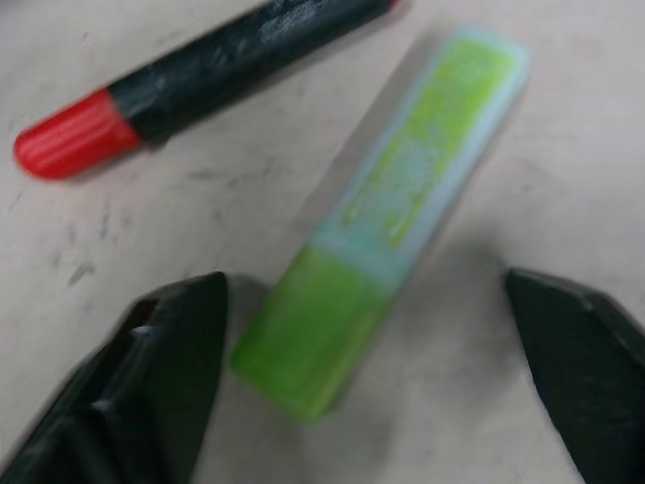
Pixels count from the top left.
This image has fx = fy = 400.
Operator: Before I go further, how long is the light-green highlighter (centimeters)?
Robot: 10.8 centimeters end to end.
Operator: Let's figure out how wide the light-green highlighter is. [centimeters]
Robot: Probably around 2.3 centimeters.
Operator: Please report the distance between the lens and the light-green highlighter. [centimeters]
Robot: Looks like 9.6 centimeters.
